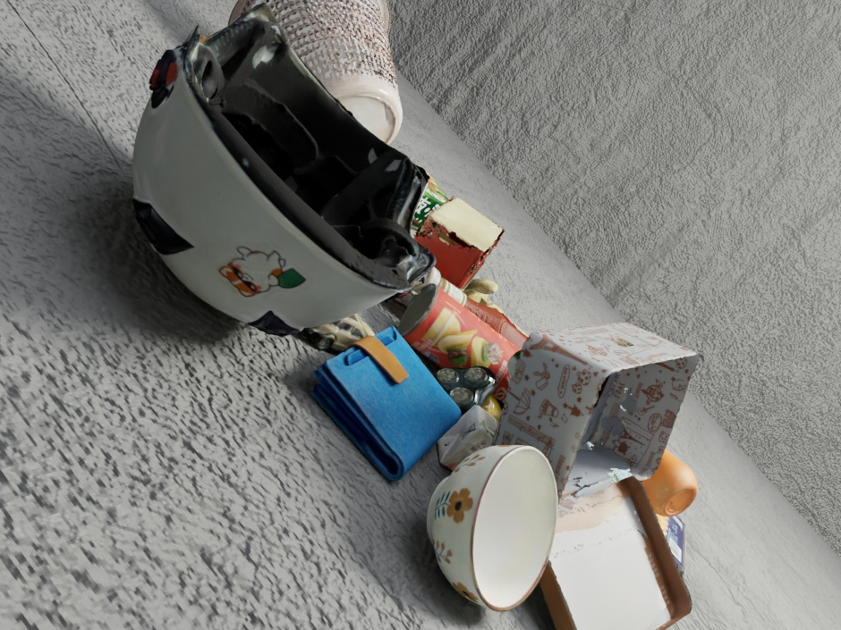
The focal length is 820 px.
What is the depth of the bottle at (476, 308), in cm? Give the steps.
Opposite edges: (429, 273), (525, 340)
Actual size across the view ≈ 13.5 cm
Size in pixels = √((525 - 429)² + (340 - 273)²) = 117 px
Depth = focal length · actual size / size in pixels = 820 · 13.5 / 117 = 94.6 cm
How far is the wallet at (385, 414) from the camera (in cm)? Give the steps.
Opposite edges: (327, 360), (413, 466)
Actual size across the view ≈ 11.1 cm
Size in pixels = √((413 - 327)² + (466 - 360)²) = 136 px
Depth = focal length · actual size / size in pixels = 820 · 11.1 / 136 = 66.9 cm
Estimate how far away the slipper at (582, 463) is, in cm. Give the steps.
Opposite edges: (521, 351), (571, 511)
Actual size across the view ≈ 17.2 cm
Size in pixels = √((571 - 521)² + (511 - 351)²) = 168 px
Depth = focal length · actual size / size in pixels = 820 · 17.2 / 168 = 84.0 cm
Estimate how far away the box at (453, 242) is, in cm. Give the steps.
Opposite edges: (486, 217), (442, 278)
Actual size across the view ≈ 9.2 cm
Size in pixels = √((486 - 442)² + (278 - 217)²) = 75 px
Depth = focal length · actual size / size in pixels = 820 · 9.2 / 75 = 100.6 cm
